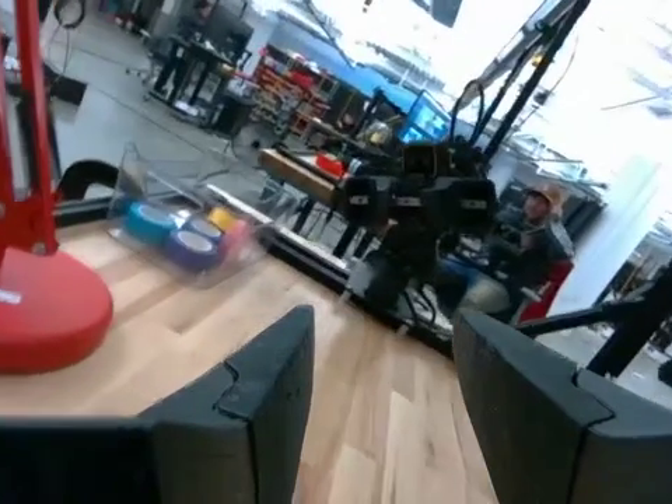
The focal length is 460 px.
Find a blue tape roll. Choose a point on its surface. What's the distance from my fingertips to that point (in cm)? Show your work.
Where the fingertips would meet: pixel (386, 335), depth: about 11.0 cm
Blue tape roll: pixel (150, 224), depth: about 56.2 cm
Ahead = object depth - fingertip depth = 56.2 - 11.0 = 45.2 cm
Right of the fingertips: about -25.1 cm
Down from the fingertips: about -5.8 cm
Total distance = sqrt(ahead^2 + right^2 + down^2) = sqrt(45.2^2 + (-25.1)^2 + (-5.8)^2) = 52.0 cm
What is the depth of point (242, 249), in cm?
63.1
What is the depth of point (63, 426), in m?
0.036
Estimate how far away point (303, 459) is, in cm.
36.6
